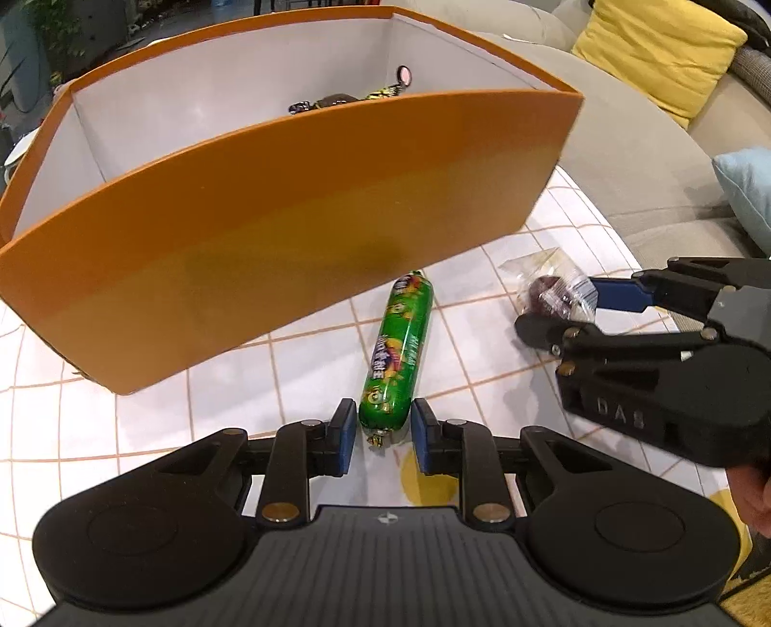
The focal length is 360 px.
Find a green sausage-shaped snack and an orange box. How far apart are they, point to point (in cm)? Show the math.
Green sausage-shaped snack: pixel (386, 397), depth ≈ 14.8 cm
Orange box: pixel (175, 218), depth ≈ 9.8 cm
Difference in the image plane ≈ 9.4 cm
Depth difference = 14.8 − 9.8 = 5.0 cm
Total distance = √(difference in the image plane² + depth difference²) = √(9.4² + 5.0²) = 10.6 cm
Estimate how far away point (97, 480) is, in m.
0.128
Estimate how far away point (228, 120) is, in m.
0.258
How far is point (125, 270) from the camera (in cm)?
10.0
